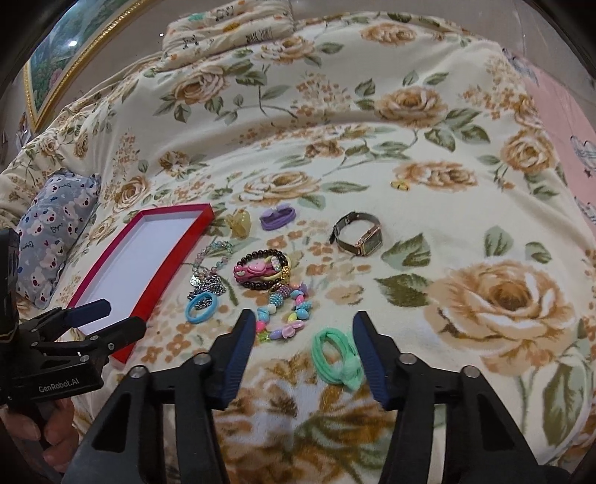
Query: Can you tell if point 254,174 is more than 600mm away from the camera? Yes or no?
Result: No
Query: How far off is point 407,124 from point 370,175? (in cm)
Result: 27.0cm
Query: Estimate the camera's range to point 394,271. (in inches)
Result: 8.4in
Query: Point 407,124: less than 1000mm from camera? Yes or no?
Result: Yes
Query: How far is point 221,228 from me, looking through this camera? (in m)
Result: 0.348m
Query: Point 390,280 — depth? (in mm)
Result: 207mm
